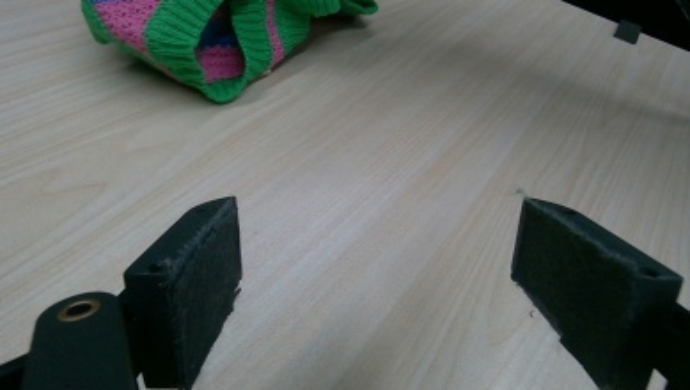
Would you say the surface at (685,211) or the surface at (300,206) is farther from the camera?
surface at (685,211)
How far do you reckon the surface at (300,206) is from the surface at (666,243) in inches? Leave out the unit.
7.4
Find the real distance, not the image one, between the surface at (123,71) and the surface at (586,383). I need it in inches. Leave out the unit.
10.7
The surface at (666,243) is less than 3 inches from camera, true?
No
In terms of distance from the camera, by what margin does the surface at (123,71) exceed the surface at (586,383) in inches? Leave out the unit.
3.0
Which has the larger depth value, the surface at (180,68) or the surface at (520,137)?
surface at (520,137)
